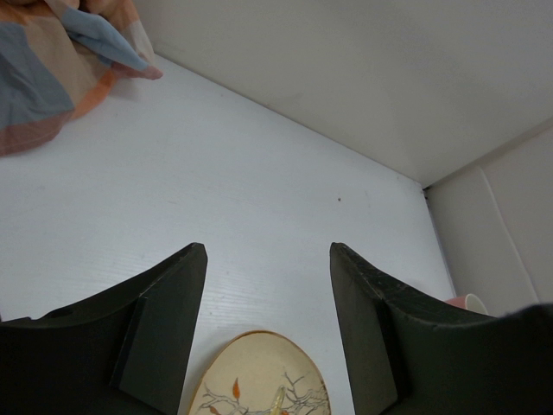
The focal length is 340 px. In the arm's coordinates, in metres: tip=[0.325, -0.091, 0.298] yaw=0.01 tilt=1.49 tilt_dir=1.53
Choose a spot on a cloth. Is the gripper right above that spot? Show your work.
Cloth: pixel (66, 49)
Where the gripper would land: (114, 354)
Offset right in the picture ≈ -0.149 m
Offset up in the picture ≈ 0.309 m
Picture right, in the arm's axes = (cos(yaw), sin(yaw)) = (cos(0.01), sin(0.01)) = (1.000, 0.010)
Picture up, in the arm's axes = (-sin(yaw), cos(yaw)) = (-0.010, 1.000)
Move = offset right * picture right + offset up * picture up = -0.149 * (1.000, 0.010) + 0.309 * (-0.010, 1.000) = (-0.152, 0.308) m
Target = tip + move = (0.325, -0.091) + (-0.152, 0.308) = (0.173, 0.217) m
Length of the move = sqrt((-0.152)^2 + 0.308^2) = 0.343 m
Lined up (within 0.02 m)? 0.343 >= 0.02, so no
